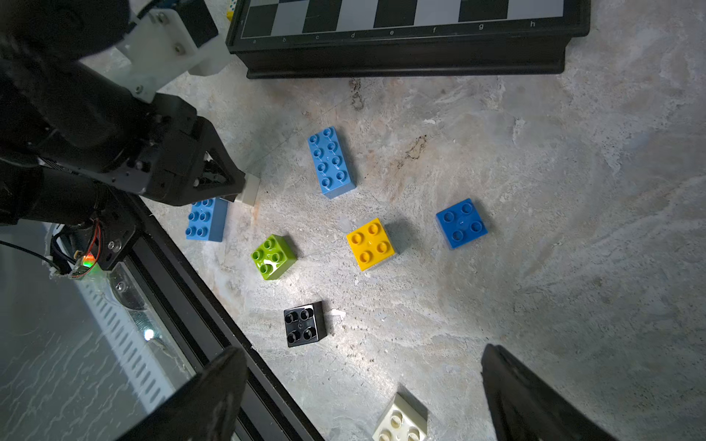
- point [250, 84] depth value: 303mm
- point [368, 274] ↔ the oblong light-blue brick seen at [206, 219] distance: 186mm
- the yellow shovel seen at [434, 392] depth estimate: not in view
